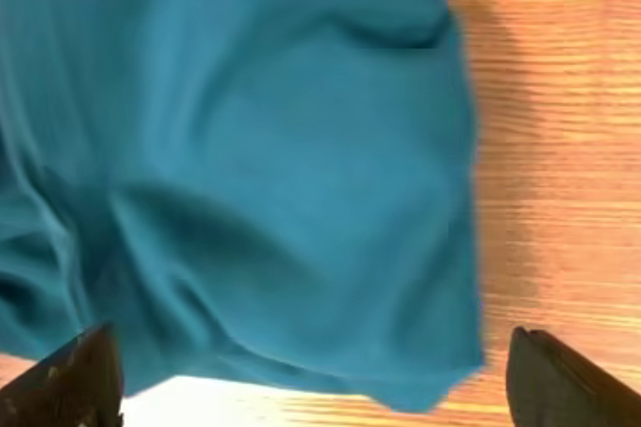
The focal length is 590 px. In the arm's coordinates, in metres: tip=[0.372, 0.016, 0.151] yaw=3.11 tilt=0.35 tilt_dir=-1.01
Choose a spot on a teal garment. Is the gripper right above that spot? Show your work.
Teal garment: pixel (135, 139)
Spot straight below the gripper: (394, 193)
Offset right in the picture ~ -0.105 m
Offset up in the picture ~ 0.015 m
Picture right, in the arm's axes = (cos(yaw), sin(yaw)) = (cos(3.11), sin(3.11)) = (-1.000, 0.032)
Picture up, in the arm's axes = (-sin(yaw), cos(yaw)) = (-0.032, -1.000)
Move = offset right * picture right + offset up * picture up = -0.105 * (-1.000, 0.032) + 0.015 * (-0.032, -1.000) = (0.105, -0.018) m
New position = tip + move = (0.372, 0.016) + (0.105, -0.018) = (0.477, -0.002) m
Distance to move = sqrt(0.105**2 + (-0.018)**2) = 0.107 m
Lined up (within 0.02 m)? 0.107 >= 0.02, so no
